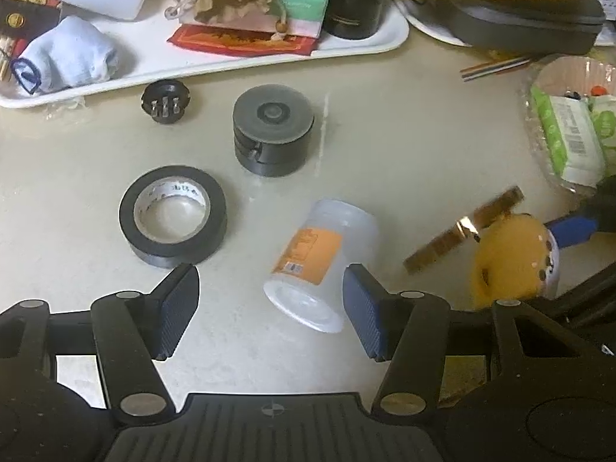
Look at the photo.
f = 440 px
1. Suppose the black tape roll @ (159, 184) gets flicked horizontally so it leaves the picture as soon as possible. Does it go right or left?
left
2. What sign is the black tape roll's horizontal offset from centre if rightward counts as positive, positive or negative?
negative
